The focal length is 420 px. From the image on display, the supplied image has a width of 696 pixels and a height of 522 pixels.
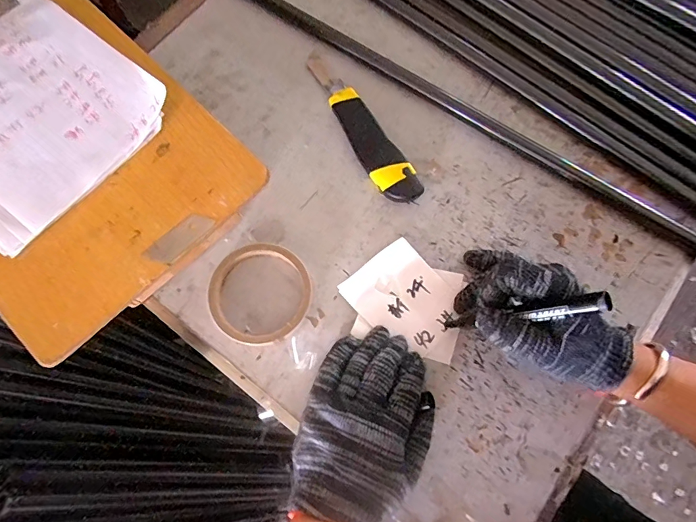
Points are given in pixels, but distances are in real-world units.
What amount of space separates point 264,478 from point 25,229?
593 millimetres

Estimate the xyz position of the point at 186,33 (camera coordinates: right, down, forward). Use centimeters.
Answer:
(-18.0, -25.4, 46.5)

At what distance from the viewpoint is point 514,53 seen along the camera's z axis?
0.446 metres

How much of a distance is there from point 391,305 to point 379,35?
0.307 m

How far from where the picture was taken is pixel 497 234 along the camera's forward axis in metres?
0.406

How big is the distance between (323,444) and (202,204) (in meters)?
0.198

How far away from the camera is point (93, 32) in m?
0.323

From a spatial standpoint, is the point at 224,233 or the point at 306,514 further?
the point at 224,233

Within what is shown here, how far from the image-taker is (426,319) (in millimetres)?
382

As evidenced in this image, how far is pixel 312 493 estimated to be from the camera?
0.314m

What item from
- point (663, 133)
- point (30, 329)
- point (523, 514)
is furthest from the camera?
point (663, 133)

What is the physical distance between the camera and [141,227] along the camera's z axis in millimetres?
287

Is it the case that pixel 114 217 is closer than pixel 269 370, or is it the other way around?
pixel 114 217

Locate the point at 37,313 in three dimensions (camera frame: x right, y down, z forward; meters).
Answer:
(-0.200, 0.034, 0.268)

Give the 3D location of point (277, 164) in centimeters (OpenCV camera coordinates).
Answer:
(-7.1, -9.7, 42.0)

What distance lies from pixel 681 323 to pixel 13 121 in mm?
1511

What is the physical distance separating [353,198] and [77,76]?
24.5 centimetres

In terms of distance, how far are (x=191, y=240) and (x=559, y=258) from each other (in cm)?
33.0

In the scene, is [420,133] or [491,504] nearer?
[491,504]

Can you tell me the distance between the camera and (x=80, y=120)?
304mm

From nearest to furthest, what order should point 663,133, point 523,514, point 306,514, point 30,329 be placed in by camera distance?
point 30,329 → point 306,514 → point 523,514 → point 663,133

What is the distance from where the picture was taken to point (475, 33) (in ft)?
1.485

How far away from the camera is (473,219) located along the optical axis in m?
0.410
